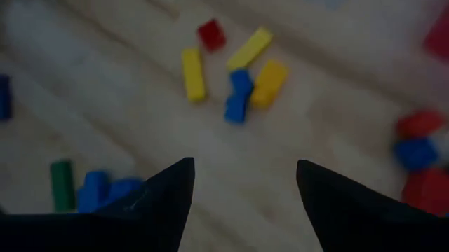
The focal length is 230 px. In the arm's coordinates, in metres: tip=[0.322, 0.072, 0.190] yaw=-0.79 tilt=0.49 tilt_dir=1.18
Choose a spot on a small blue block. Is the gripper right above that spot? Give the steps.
Small blue block: pixel (415, 150)
Going straight down, the gripper lands at: (265, 153)
Offset right in the picture ≈ 0.173 m
Offset up in the picture ≈ 0.005 m
Picture right, in the arm's axes = (cos(yaw), sin(yaw)) = (cos(-0.79), sin(-0.79)) = (0.704, -0.710)
Picture up, in the arm's axes = (-sin(yaw), cos(yaw)) = (0.710, 0.704)
Move = offset right · picture right + offset up · picture up = 0.173 · (0.704, -0.710) + 0.005 · (0.710, 0.704) = (0.125, -0.119) m
Target = tip + move = (0.322, 0.072) + (0.125, -0.119) = (0.447, -0.047) m
Length of the move = √(0.125² + (-0.119)²) = 0.173 m
Lined up (within 0.02 m)? 0.173 ≥ 0.02, so no
